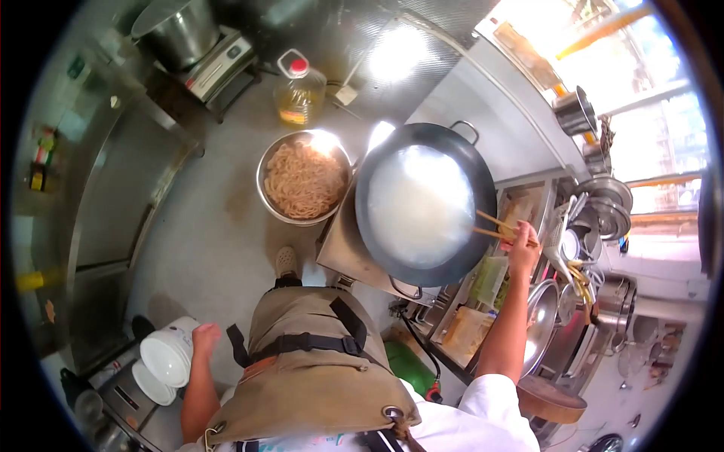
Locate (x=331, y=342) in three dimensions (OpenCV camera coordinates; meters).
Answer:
(-0.050, 0.191, 0.325)

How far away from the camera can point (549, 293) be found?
61.2 cm

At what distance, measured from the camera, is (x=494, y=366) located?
319mm

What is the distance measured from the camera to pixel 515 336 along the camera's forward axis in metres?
0.340

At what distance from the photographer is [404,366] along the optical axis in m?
0.994

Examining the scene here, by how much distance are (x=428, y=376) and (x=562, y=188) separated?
108.4 cm

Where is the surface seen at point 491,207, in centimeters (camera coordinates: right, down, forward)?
(37.7, -3.8, 60.9)

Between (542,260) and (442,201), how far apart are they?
53.6 cm

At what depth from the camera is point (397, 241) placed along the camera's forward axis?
622 millimetres

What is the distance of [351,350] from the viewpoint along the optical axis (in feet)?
1.041

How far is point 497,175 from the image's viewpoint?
101.5 cm

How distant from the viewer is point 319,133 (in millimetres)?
857

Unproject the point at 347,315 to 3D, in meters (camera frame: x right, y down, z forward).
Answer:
(-0.027, 0.169, 0.388)

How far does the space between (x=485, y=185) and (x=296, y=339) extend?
61.6 cm

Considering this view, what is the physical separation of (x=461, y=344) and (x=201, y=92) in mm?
1685

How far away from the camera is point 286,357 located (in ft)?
0.865
